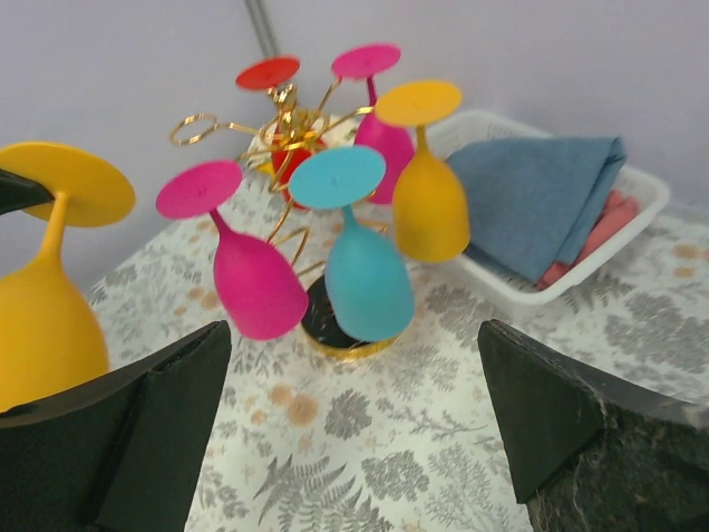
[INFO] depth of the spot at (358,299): 39 centimetres
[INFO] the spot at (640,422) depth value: 6 centimetres
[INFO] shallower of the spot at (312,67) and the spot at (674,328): the spot at (674,328)
